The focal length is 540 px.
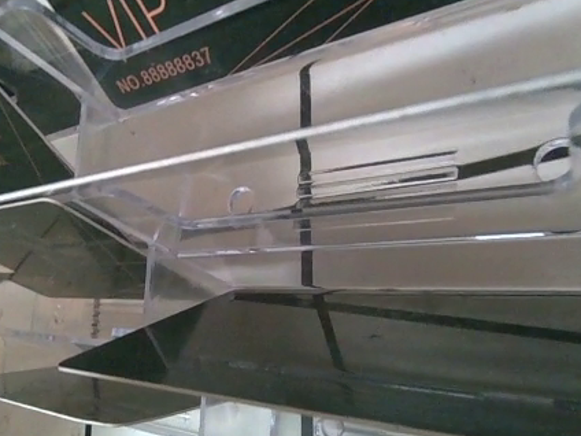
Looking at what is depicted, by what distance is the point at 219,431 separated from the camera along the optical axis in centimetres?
16.0

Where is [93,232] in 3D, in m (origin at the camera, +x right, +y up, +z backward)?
(-0.047, -0.003, -0.128)

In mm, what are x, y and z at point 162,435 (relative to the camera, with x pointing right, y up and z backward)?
(-43, -73, -173)

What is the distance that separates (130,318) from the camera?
0.20 metres

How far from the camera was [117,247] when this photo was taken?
0.440 feet

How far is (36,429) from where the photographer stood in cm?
21.4

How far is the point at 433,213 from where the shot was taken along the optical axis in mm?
139

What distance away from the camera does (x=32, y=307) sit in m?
0.24

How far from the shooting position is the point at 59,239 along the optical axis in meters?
0.14

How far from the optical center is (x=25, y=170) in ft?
0.43

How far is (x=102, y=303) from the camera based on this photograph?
20.8cm

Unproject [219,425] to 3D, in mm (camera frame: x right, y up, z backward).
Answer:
(-22, -64, -161)
